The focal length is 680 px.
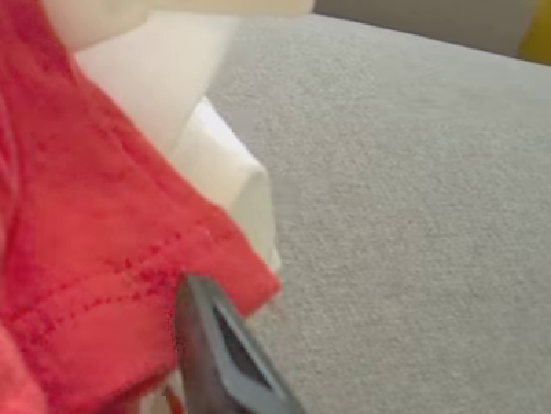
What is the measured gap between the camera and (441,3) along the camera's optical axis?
2.207 ft

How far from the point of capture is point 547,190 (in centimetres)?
44.3

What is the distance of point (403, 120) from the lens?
1.279 ft

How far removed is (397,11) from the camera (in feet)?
2.112

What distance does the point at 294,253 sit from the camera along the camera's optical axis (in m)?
0.275

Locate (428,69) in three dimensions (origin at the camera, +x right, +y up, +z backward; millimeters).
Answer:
(84, 80, -452)

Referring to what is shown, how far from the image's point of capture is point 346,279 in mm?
287

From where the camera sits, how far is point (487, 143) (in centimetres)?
43.3

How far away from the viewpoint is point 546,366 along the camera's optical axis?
33.8cm

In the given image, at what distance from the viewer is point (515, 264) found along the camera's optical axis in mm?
370
